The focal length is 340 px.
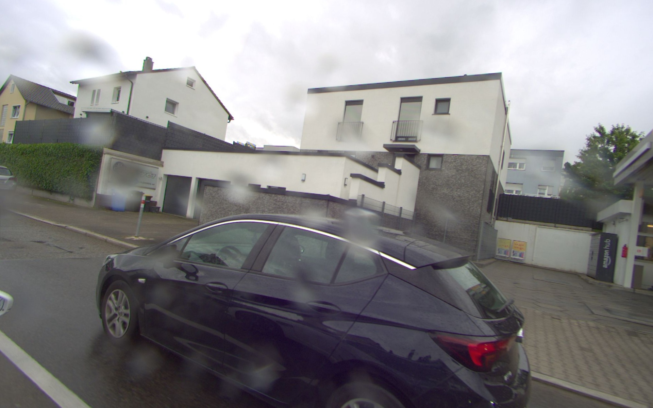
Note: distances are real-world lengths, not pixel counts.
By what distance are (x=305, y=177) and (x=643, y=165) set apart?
38.0 feet

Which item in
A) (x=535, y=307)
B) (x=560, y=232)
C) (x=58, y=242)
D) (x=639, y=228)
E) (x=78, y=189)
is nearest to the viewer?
(x=535, y=307)

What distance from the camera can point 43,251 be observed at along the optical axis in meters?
6.82

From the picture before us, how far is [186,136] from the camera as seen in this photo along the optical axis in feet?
67.3

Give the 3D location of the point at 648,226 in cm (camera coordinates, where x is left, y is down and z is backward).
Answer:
(-1351, 55, -1417)

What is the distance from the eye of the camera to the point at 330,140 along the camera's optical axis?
765 inches

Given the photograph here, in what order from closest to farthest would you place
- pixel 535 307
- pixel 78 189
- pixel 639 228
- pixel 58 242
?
1. pixel 535 307
2. pixel 58 242
3. pixel 639 228
4. pixel 78 189

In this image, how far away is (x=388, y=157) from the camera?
17508mm

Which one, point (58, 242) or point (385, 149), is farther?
point (385, 149)

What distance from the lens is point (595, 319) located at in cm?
689

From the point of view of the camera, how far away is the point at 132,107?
81.1ft

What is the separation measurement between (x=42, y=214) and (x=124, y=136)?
6060 mm

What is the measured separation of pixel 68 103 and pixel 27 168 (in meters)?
29.3

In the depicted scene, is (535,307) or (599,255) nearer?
(535,307)

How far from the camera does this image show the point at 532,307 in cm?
734

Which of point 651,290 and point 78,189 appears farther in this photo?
point 78,189

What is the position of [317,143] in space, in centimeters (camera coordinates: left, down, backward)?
(65, -399, -1991)

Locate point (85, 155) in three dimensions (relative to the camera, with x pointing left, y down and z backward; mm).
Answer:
(12252, -2808, -16957)

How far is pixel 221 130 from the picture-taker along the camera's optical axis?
104 feet

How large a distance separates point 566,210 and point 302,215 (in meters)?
17.5

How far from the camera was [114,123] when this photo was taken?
17105 mm

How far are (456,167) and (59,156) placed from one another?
20.8 m

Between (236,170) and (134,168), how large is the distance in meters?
5.99
